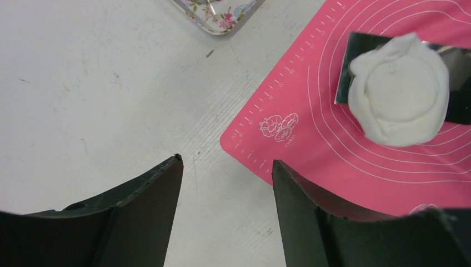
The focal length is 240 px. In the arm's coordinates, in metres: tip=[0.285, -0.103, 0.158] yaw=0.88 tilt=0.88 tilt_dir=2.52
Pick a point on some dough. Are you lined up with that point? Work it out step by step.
Dough: at (400, 89)
Where the gripper would land, going straight down: (241, 149)
Gap right in the image: about 0.151 m
Gap up in the image: about 0.061 m
Image right, in the arm's axes = (cos(yaw), sin(yaw)) = (cos(0.88), sin(0.88)) = (0.637, 0.771)
Image up, in the arm's axes = (-sin(yaw), cos(yaw)) = (-0.771, 0.637)
Move = gap right * image right + gap up * image up = 0.151 * (0.637, 0.771) + 0.061 * (-0.771, 0.637) = (0.049, 0.155) m
Goal = tip + move = (0.285, -0.103) + (0.049, 0.155) = (0.334, 0.052) m
Length of the move = sqrt(0.049^2 + 0.155^2) = 0.163 m
Lined up (within 0.02 m)? 0.163 >= 0.02, so no
